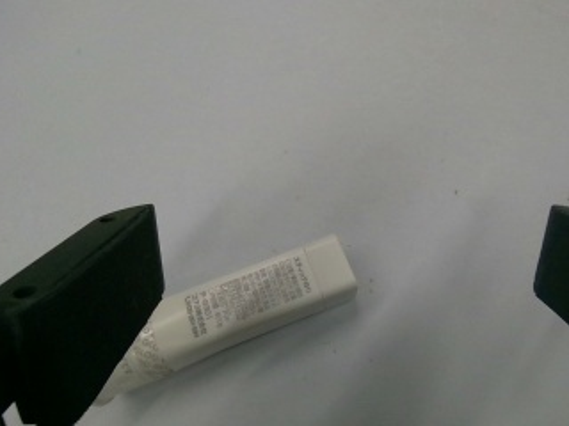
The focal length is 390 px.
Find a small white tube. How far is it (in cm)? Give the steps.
Position in the image: (221, 313)
Edge pixels: (202, 286), (228, 347)
Apparent size = sqrt((228 - 202)^2 + (347 - 286)^2) = 66 px
True size ≈ 2.1 cm
Depth = focal length * true size / apparent size = 390 * 2.1 / 66 = 12.4 cm
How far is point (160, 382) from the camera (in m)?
0.134
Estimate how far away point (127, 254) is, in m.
0.077
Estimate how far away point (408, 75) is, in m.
0.176
